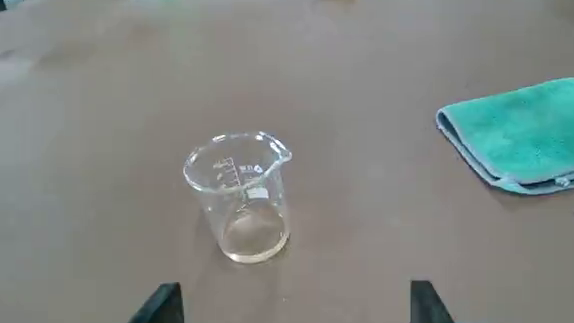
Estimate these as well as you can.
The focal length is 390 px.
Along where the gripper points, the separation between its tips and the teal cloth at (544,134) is 17.0 cm.
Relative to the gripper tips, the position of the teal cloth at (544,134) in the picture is higher.
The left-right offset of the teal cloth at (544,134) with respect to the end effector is 19.2 cm right.
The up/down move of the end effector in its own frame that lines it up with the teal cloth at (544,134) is 4.6 cm up.
